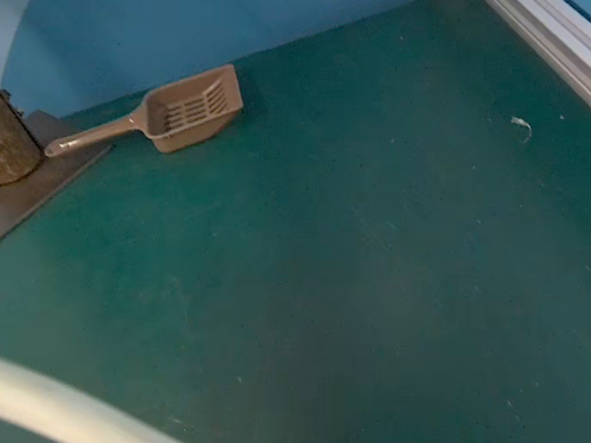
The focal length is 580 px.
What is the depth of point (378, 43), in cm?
67.6
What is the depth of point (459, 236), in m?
0.456
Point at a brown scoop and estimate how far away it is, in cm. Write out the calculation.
Position in the image: (189, 109)
Edge pixels: (57, 157), (241, 94)
Apparent size = √((241 - 57)² + (157 - 94)²) = 194 px
Actual size ≈ 20.5 cm
Depth = focal length × actual size / apparent size = 580 × 20.5 / 194 = 61.3 cm
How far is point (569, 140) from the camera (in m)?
0.509
